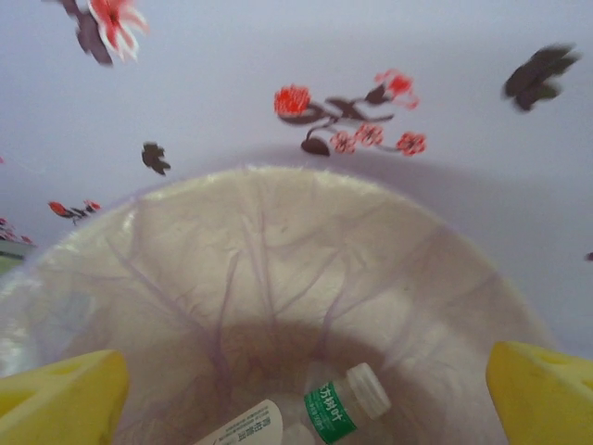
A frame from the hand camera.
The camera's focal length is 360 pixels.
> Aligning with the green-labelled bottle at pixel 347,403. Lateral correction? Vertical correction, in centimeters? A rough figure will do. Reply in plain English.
3 cm to the right and 13 cm down.
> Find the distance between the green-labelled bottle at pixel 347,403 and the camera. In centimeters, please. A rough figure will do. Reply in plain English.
23 cm from the camera.
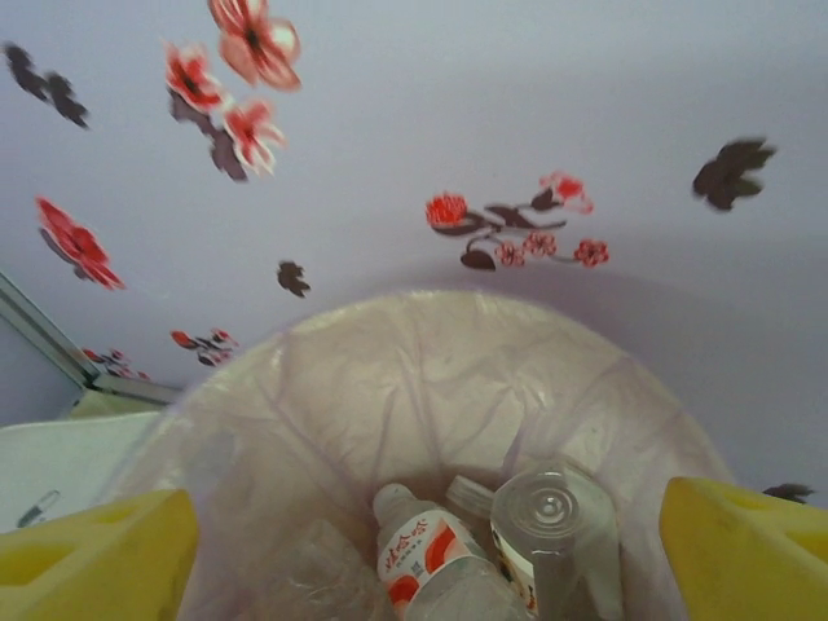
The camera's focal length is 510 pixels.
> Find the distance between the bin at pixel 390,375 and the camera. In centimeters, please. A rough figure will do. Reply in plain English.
32 cm from the camera.
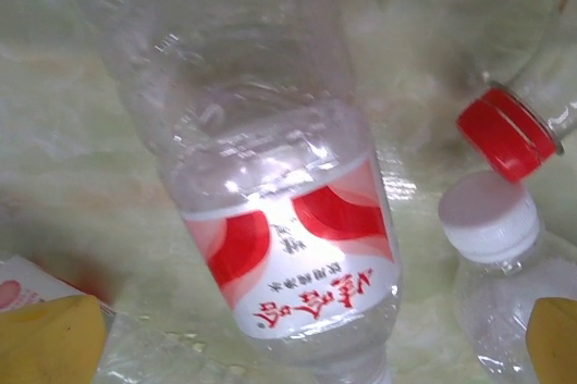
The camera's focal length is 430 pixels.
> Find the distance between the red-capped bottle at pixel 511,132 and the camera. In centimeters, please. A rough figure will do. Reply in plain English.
13 cm from the camera.
